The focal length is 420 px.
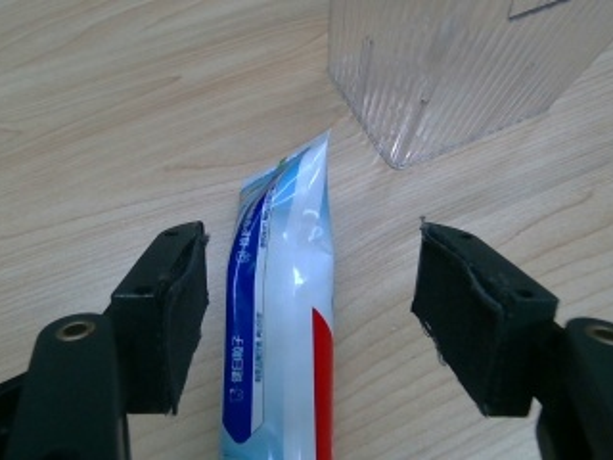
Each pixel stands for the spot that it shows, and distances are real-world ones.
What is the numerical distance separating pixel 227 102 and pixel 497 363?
0.642 ft

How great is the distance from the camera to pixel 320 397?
0.144 m

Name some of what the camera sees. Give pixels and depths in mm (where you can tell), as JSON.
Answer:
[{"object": "clear box", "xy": [458, 66]}, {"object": "toothpaste tube", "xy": [282, 324], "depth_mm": 146}]

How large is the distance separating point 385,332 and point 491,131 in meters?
0.120

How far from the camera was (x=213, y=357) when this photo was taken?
17.3 centimetres

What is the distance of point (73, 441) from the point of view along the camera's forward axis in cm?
4.5

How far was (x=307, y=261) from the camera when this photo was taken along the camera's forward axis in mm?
160

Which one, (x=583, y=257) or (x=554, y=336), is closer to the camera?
(x=554, y=336)

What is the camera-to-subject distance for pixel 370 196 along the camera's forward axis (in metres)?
0.208

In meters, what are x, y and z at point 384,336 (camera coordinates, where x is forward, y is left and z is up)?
(0.181, -0.033, -0.045)

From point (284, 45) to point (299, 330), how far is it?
17.7 cm

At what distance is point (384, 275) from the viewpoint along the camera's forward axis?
19.2 cm

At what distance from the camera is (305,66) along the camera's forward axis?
0.791ft

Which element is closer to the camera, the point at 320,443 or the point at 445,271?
the point at 445,271

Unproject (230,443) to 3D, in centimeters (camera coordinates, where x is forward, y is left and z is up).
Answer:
(12.8, 2.4, -6.7)

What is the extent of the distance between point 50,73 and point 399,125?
7.91 inches

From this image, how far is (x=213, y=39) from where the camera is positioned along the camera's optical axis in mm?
247

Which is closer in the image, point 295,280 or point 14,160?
point 295,280
